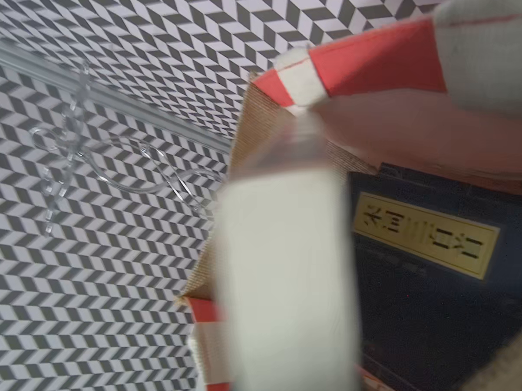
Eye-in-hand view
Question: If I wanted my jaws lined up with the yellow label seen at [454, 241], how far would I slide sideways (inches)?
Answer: right 4.2in

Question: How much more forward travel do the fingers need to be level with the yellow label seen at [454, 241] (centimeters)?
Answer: about 8.7cm

